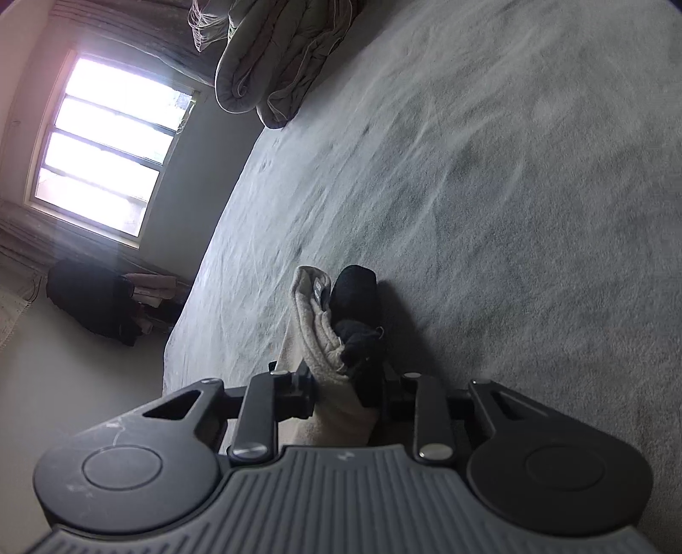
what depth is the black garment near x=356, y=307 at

6.9 inches

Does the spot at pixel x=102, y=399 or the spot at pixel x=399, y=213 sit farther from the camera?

The spot at pixel x=102, y=399

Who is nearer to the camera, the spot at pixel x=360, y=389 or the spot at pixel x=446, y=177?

The spot at pixel x=360, y=389

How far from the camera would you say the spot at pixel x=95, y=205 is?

83.0 inches

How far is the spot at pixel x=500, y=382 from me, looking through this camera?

5.2 inches

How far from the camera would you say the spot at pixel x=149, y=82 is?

71.4 inches

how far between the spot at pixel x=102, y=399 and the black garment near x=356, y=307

95.7 inches

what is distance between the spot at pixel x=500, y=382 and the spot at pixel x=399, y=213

6.2 inches

